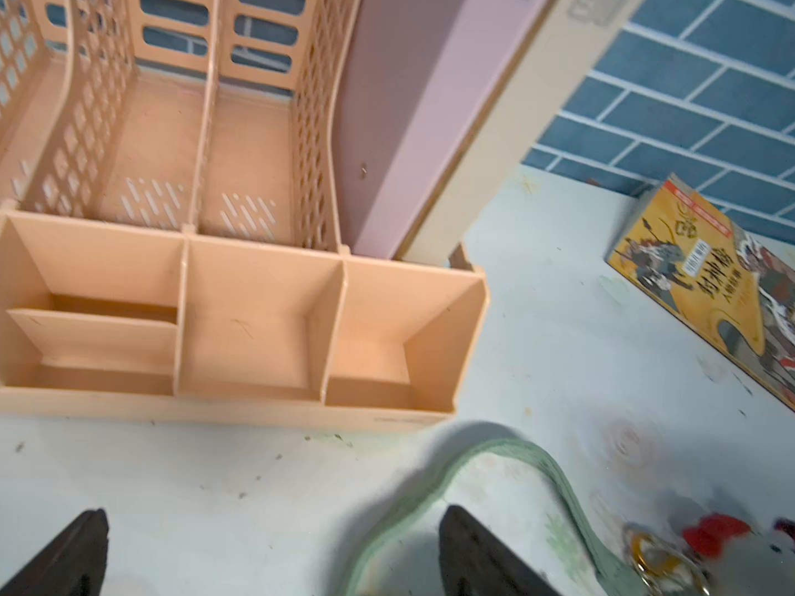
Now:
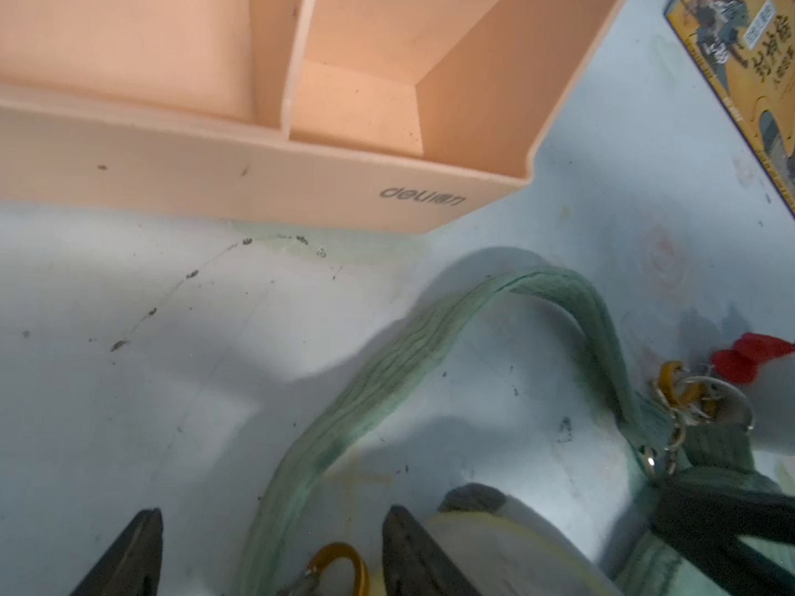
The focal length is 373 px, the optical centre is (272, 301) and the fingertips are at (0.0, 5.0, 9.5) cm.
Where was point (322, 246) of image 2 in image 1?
[350, 440]
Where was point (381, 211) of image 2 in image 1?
[378, 426]
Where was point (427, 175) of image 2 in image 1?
[393, 413]
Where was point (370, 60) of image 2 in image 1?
[374, 335]
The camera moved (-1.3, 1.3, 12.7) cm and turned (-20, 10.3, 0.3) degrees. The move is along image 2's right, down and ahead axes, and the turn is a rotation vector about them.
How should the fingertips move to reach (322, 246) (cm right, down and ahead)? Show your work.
Same point in image 1: (350, 440)
Lens distortion: small, but non-square pixels can throw off triangulation
Estimated depth ≈ 13.6 cm
Right of the camera = (x - centre x) · depth / focal length = (322 - 272) · 13.6 / 373 = 1.8 cm
Down from the camera = (y - centre y) · depth / focal length = (246 - 301) · 13.6 / 373 = -2.0 cm
Offset = (right, down, depth) - fingertips = (1.8, -2.0, 13.6) - (0.0, 5.0, 9.5) = (1.8, -7.0, 4.1) cm
Between the fingers? no
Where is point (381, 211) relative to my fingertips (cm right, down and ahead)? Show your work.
Same point in image 1: (378, 426)
Lens distortion: small, but non-square pixels can throw off triangulation
Estimated depth ≈ 12.2 cm
Right of the camera = (x - centre x) · depth / focal length = (381 - 272) · 12.2 / 373 = 3.6 cm
Down from the camera = (y - centre y) · depth / focal length = (211 - 301) · 12.2 / 373 = -2.9 cm
Offset = (right, down, depth) - fingertips = (3.6, -2.9, 12.2) - (0.0, 5.0, 9.5) = (3.6, -7.9, 2.7) cm
Between the fingers? no
